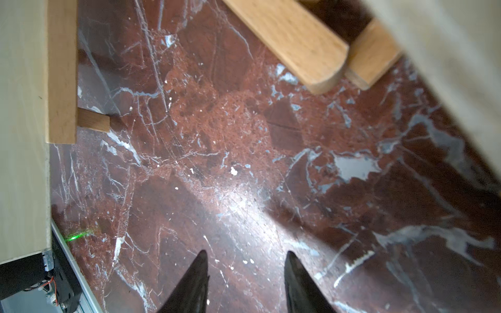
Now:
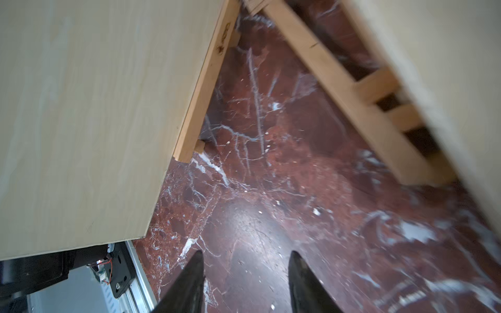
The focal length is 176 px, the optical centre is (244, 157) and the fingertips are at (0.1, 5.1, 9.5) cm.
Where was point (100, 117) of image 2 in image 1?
out of view
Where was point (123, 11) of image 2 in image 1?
out of view
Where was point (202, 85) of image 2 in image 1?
[50, 26]
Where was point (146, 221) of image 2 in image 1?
[42, 226]
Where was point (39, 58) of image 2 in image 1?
out of view
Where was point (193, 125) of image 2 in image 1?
[54, 89]
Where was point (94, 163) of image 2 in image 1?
out of view
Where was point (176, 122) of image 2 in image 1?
[34, 90]
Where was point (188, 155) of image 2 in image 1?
[66, 133]
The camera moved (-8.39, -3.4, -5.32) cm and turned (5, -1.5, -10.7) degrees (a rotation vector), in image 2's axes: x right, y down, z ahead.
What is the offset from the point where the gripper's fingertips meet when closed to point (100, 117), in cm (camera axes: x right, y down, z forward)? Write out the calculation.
Match in image 1: out of view, so can't triangulate
Estimated depth ≈ 16.5 cm
Right of the camera ≈ -13.6 cm
Down from the camera ≈ -3.5 cm
From the fingertips = (right, down, depth) - fingertips = (-13.6, -3.5, 16.5) - (0.1, 5.1, 9.5) = (-13.7, -8.6, 7.0) cm
Would closing now pinch that exact spot? no
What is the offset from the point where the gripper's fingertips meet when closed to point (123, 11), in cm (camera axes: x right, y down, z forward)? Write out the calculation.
Match in image 1: out of view, so can't triangulate
Estimated depth ≈ 15.2 cm
Right of the camera ≈ -10.5 cm
Down from the camera ≈ -11.8 cm
From the fingertips = (right, down, depth) - fingertips = (-10.5, -11.8, 15.2) - (0.1, 5.1, 9.5) = (-10.6, -16.9, 5.7) cm
Would closing now pinch that exact spot? no
